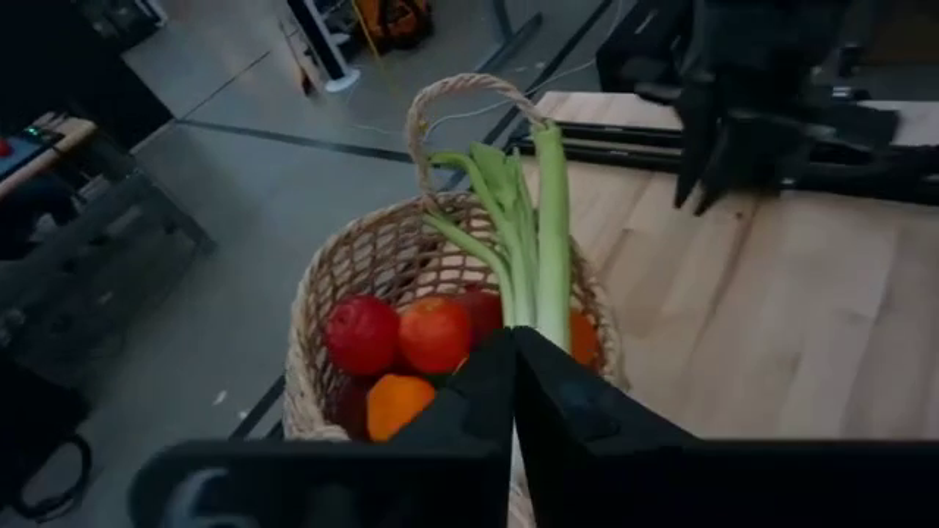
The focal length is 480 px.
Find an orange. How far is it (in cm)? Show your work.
Location: (402, 395)
Opposite edges: (367, 425), (418, 379)
Size in pixels = √((418 - 367)² + (425 - 379)²) = 69 px
Physical size ≈ 6.6 cm
Distance from the camera = focal length × physical size / size in pixels = 480 × 6.6 / 69 = 45.9 cm
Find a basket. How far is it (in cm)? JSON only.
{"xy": [389, 258], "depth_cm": 51.6}
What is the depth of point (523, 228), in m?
0.398
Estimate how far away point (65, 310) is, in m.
2.453
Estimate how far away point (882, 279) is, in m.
0.483
